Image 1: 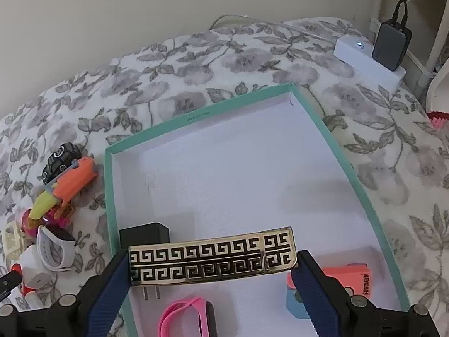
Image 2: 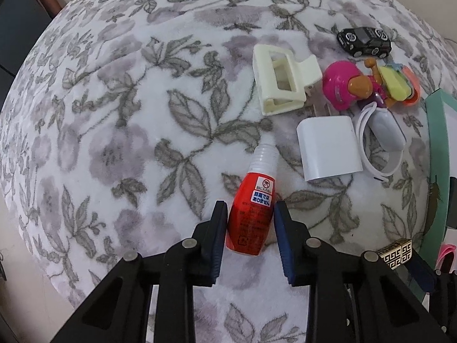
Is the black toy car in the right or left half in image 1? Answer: left
